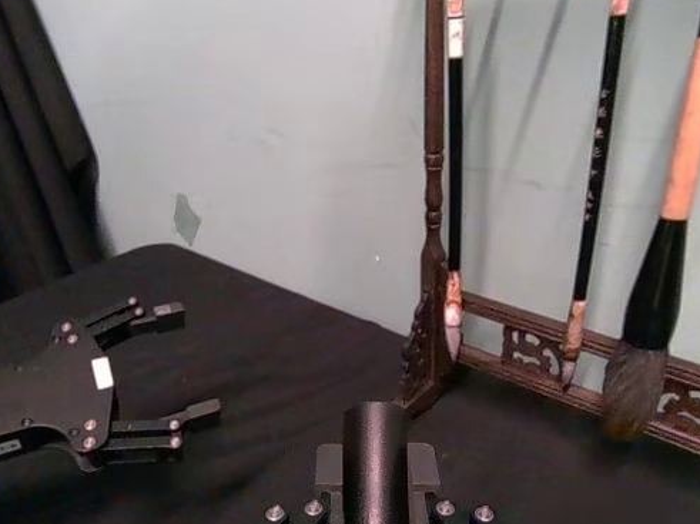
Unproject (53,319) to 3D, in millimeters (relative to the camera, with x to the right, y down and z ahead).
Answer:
(-340, 66, 636)

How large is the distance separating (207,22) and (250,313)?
0.30 meters

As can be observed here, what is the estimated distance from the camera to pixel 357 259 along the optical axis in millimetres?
560

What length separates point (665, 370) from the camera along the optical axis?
0.985 ft

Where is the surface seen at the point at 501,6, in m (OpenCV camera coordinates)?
(0.097, -0.164, 0.363)

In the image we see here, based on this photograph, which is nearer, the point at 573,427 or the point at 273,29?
the point at 573,427

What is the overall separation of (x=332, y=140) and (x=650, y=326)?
32.2cm

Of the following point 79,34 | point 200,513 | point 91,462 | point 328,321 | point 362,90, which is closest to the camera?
point 91,462

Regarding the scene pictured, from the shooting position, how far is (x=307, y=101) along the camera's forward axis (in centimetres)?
52.2

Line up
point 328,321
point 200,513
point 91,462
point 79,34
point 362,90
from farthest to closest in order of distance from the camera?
point 79,34, point 328,321, point 362,90, point 200,513, point 91,462

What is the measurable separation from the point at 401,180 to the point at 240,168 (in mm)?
226

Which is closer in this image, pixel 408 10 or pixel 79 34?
pixel 408 10

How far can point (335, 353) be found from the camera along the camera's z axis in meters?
0.53

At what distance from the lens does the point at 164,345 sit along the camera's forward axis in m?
0.56

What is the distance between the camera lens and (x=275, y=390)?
487 millimetres

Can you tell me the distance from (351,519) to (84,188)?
0.91 meters

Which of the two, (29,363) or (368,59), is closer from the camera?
(29,363)

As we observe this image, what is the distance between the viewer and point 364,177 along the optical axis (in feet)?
1.68

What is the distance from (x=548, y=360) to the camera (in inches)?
14.76

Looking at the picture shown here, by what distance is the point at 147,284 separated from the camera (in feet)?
2.27

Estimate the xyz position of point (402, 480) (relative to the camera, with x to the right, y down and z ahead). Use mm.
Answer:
(14, 59, 149)

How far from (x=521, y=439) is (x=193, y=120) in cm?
49.3

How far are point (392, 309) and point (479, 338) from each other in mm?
120
